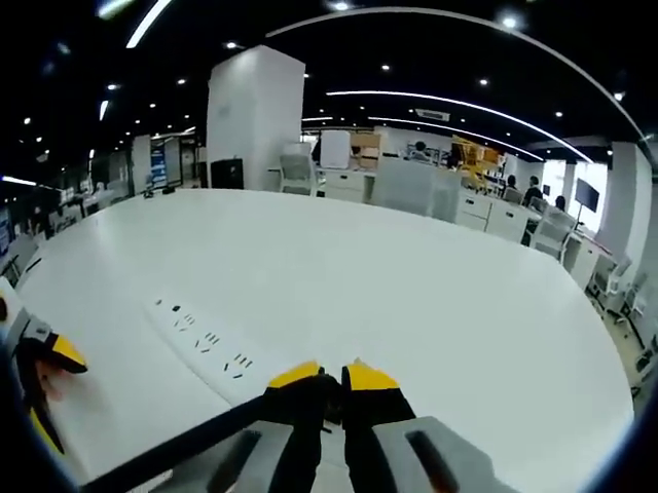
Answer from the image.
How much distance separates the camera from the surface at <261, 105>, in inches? 82.5 in, roughly.
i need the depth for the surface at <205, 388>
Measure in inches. The surface at <205, 388> sits about 5.1 in away.
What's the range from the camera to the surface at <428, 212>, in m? The depth is 1.016 m.
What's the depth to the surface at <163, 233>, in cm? Maybe 41.0 cm.
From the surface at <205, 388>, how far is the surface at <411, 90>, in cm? Around 539.9 cm, point to point.
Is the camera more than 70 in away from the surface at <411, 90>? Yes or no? yes
